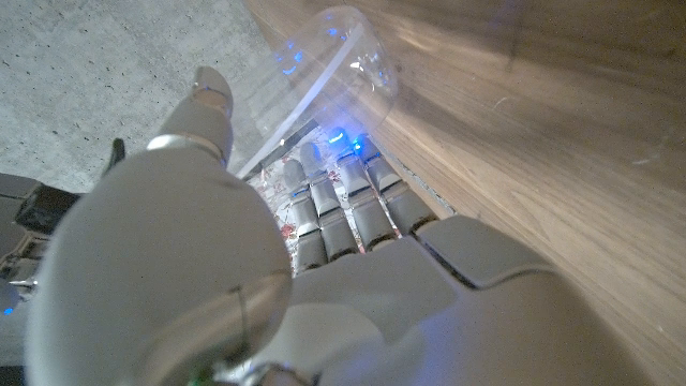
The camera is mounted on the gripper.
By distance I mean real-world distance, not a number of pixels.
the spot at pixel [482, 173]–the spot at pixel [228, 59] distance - 0.77 meters
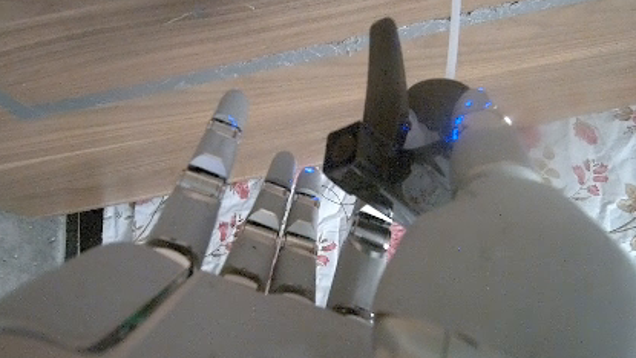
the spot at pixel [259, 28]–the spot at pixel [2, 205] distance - 0.50 meters
